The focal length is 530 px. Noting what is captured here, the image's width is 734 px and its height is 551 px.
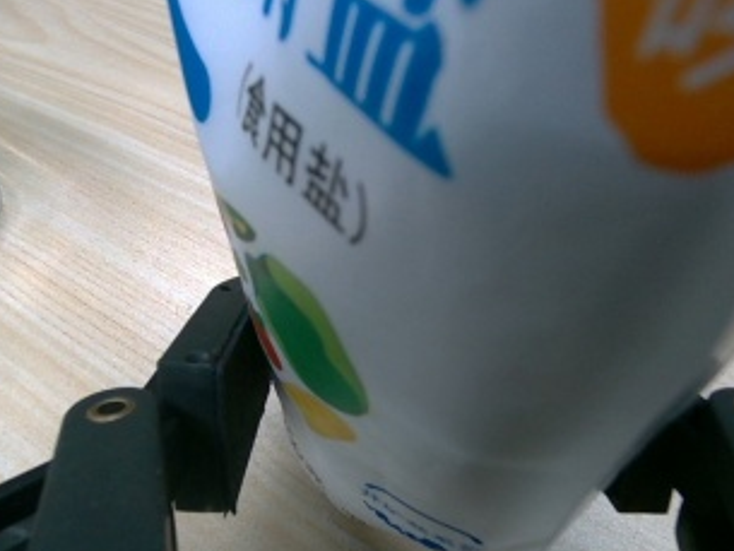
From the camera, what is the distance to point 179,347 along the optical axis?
7.4cm

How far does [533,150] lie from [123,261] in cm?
14.0

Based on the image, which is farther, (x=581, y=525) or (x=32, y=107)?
(x=32, y=107)

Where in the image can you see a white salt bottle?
(523, 208)

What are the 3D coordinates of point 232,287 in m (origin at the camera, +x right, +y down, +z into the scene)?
(-0.024, 0.002, 0.093)

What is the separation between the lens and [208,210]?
0.165 metres

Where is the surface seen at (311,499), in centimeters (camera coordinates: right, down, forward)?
(-1.2, 4.8, 11.1)

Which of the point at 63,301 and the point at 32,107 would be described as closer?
the point at 63,301

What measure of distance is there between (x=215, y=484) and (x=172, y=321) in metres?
0.074

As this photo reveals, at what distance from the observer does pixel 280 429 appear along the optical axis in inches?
4.73

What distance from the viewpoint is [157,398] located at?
70mm

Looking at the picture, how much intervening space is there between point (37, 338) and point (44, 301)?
1.2 cm

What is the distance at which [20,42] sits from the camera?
23.2 centimetres

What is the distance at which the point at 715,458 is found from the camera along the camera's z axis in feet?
0.202

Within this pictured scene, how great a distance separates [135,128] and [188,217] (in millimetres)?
55

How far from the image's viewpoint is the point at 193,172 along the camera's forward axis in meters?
0.177

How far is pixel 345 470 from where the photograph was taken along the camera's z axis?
73 millimetres

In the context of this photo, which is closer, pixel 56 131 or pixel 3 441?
pixel 3 441
